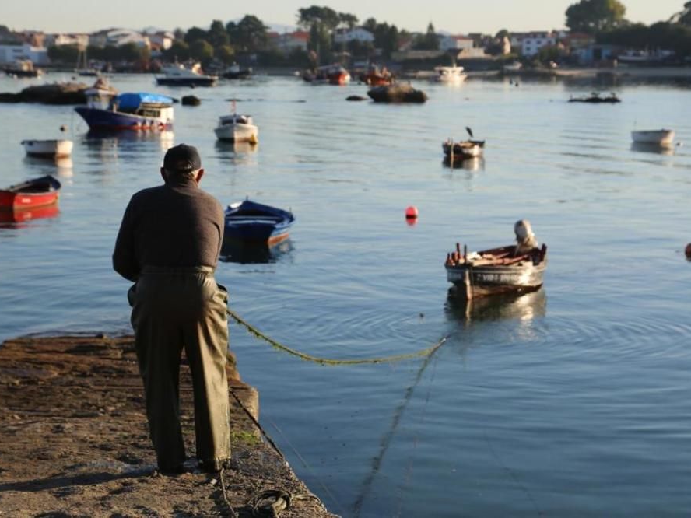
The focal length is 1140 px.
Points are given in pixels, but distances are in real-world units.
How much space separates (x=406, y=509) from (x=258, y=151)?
55164 millimetres

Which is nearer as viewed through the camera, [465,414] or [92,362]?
[92,362]

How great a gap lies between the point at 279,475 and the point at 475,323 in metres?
13.9

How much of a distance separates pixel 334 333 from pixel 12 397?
10.4m

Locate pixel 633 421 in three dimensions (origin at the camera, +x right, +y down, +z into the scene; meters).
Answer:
(4.00, 2.26, 15.75)

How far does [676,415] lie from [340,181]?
114 ft

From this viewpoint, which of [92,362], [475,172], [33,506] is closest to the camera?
[33,506]

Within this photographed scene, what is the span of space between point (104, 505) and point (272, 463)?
1.69 m

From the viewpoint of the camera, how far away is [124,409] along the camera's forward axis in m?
11.3

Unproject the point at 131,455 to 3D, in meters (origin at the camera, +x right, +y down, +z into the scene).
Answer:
(-1.78, 1.64, 9.47)

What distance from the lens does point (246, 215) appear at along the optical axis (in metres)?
32.5

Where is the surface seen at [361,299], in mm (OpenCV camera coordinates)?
(348, 890, 24732)

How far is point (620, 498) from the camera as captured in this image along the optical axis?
12439mm

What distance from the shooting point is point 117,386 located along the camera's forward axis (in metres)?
12.3

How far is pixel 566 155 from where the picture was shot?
210 feet

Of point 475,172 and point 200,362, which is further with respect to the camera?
point 475,172

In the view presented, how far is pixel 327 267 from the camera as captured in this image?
95.4 feet

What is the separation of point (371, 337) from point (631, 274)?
32.4ft

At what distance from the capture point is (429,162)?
196 ft

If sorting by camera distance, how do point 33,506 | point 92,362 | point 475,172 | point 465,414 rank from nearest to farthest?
point 33,506 < point 92,362 < point 465,414 < point 475,172

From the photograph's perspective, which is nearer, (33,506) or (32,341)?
(33,506)

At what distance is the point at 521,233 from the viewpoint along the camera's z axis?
84.5ft

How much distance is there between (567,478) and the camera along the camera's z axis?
13.1 metres
